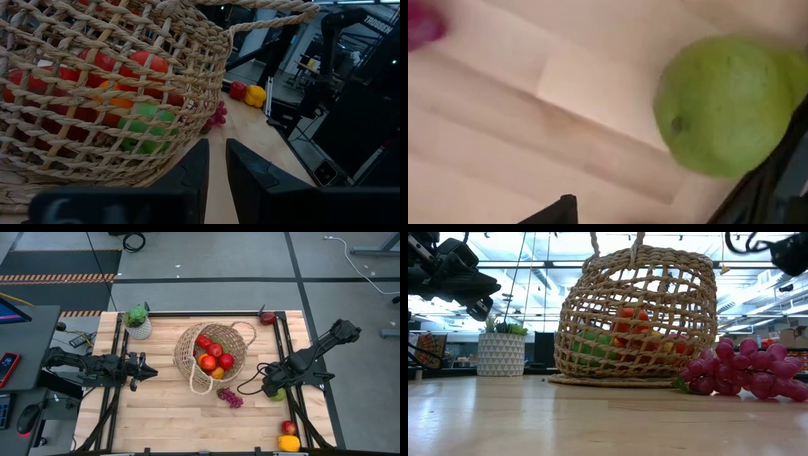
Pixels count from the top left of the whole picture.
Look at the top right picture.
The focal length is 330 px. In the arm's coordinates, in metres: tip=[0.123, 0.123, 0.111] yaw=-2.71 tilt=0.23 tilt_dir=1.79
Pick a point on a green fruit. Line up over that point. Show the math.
Green fruit: at (728, 104)
Where the gripper would land: (682, 106)
Offset right in the image ≈ 0.022 m
Offset up in the image ≈ 0.004 m
Image right, in the arm's axes = (cos(yaw), sin(yaw)) = (cos(-2.71), sin(-2.71)) = (-0.908, -0.418)
Image up, in the arm's axes = (-sin(yaw), cos(yaw)) = (0.418, -0.908)
Move = offset right · image right + offset up · image up = 0.022 · (-0.908, -0.418) + 0.004 · (0.418, -0.908) = (-0.018, -0.013) m
Target = tip + move = (0.123, 0.123) + (-0.018, -0.013) = (0.105, 0.110) m
Distance to move = √((-0.018)² + (-0.013)²) = 0.022 m
Lined up before moving (within 0.02 m)? 0.022 ≥ 0.02, so no
